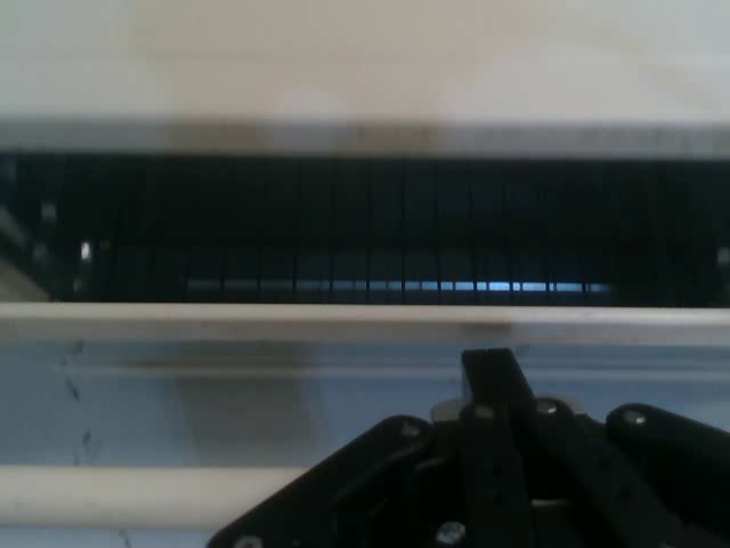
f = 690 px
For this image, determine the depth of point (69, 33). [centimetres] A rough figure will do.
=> 19
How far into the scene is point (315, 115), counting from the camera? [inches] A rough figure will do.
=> 7
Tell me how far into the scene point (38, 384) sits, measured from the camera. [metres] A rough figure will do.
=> 0.45
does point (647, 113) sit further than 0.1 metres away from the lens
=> Yes
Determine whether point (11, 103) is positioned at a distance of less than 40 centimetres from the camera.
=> Yes
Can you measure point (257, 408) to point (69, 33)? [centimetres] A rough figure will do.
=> 30
